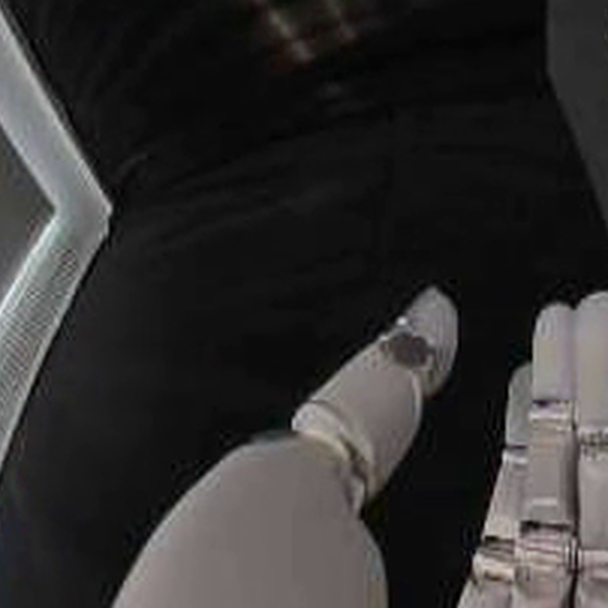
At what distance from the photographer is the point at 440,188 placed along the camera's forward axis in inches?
38.93

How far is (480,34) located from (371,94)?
35.2 centimetres

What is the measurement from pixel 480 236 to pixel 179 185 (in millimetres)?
1226

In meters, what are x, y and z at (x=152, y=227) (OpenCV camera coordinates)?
(-0.589, -0.256, 1.619)

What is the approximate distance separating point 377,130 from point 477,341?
0.70 m

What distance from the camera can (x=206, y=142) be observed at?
1.63m

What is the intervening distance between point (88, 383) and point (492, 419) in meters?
1.26

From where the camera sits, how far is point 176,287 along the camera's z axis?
1310 mm

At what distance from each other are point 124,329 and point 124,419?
0.31 metres

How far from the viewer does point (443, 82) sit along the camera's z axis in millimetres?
1157

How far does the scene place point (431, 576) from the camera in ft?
1.73

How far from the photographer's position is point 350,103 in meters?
1.30

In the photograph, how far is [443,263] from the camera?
0.86m

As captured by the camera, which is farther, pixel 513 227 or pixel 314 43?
pixel 314 43

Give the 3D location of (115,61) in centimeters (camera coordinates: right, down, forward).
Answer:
(-67.9, -70.6, 139.7)

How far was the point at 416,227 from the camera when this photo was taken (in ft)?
3.13

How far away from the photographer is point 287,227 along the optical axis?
117.7cm

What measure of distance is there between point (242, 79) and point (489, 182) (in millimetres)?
891

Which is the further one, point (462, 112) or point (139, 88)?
point (139, 88)

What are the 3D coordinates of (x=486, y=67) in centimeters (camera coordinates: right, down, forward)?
(48.2, -58.5, 110.4)

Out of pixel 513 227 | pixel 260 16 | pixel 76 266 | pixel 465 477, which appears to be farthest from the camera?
pixel 76 266

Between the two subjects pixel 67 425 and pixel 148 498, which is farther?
pixel 67 425

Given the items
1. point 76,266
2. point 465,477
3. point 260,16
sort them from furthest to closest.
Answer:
point 76,266 > point 260,16 > point 465,477
